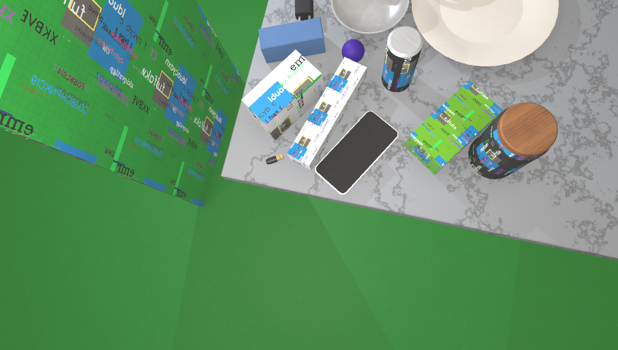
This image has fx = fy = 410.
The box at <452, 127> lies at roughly 65.3 centimetres from the camera.
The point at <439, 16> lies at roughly 75.5 centimetres from the camera.
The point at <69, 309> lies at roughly 157.5 centimetres from the camera.
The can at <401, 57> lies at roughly 61.3 centimetres from the camera.
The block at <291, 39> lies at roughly 72.0 centimetres from the camera.
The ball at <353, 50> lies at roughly 72.1 centimetres from the camera.
